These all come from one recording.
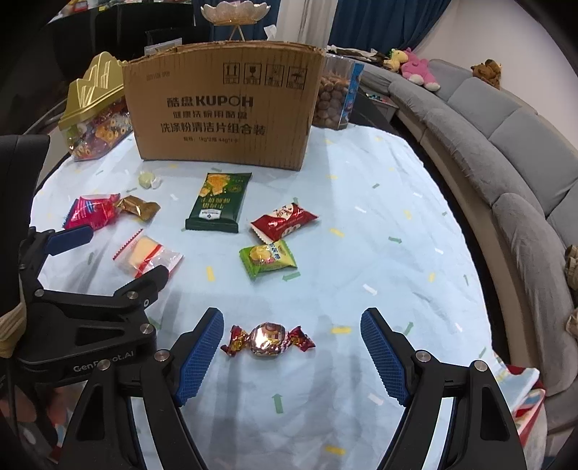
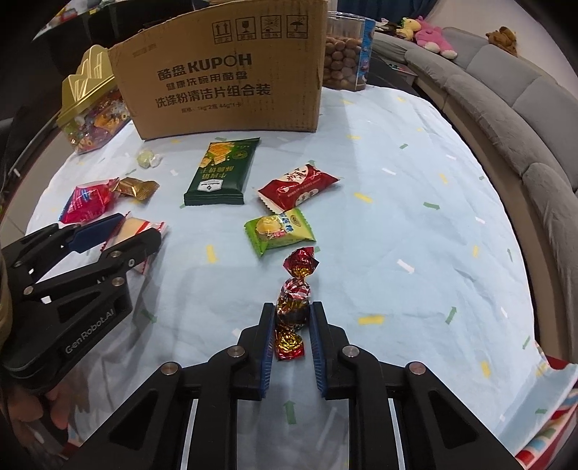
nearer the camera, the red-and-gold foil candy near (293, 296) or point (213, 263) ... the red-and-gold foil candy near (293, 296)
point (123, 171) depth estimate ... 19.8 cm
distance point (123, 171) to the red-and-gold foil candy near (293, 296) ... 25.1 cm
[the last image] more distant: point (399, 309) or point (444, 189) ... point (444, 189)
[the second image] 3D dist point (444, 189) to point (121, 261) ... 26.7 cm
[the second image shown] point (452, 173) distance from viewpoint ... 19.1 cm
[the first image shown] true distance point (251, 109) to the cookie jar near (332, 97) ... 19.3 cm
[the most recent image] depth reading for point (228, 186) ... 16.0 cm
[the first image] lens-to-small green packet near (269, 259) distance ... 17.1 cm
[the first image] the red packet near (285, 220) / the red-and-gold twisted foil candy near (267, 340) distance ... 10.1 cm
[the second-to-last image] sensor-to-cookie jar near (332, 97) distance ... 30.8 cm
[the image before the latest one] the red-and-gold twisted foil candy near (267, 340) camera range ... 13.4 cm
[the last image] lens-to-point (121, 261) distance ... 10.0 cm
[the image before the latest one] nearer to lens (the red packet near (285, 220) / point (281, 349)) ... point (281, 349)
